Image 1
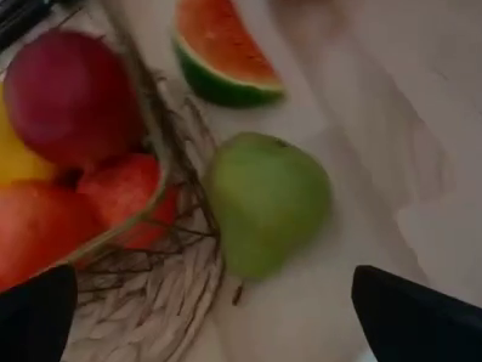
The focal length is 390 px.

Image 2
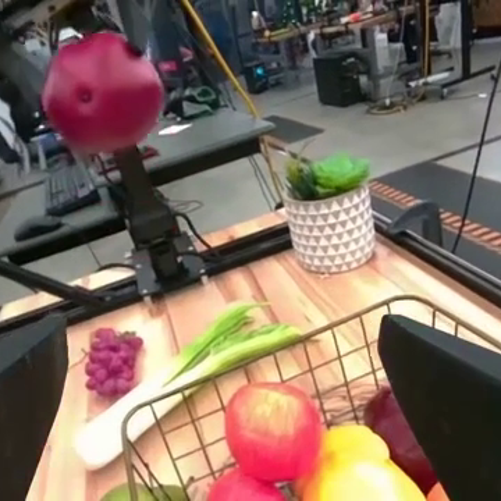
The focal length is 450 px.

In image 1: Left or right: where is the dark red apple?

left

